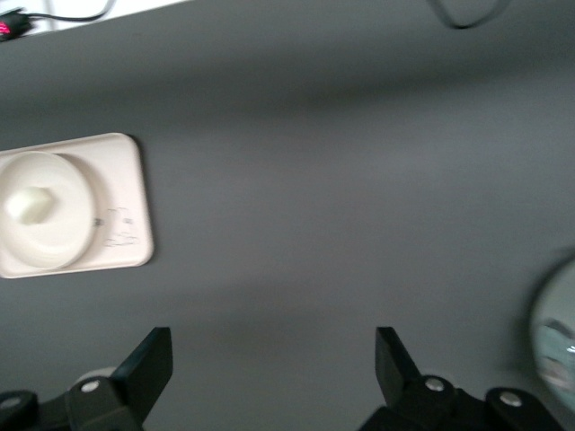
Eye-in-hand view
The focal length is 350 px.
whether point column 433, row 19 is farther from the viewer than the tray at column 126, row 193 nope
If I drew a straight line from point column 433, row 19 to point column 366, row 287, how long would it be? 0.405 m
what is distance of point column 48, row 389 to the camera 0.632 m
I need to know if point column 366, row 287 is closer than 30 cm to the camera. nope
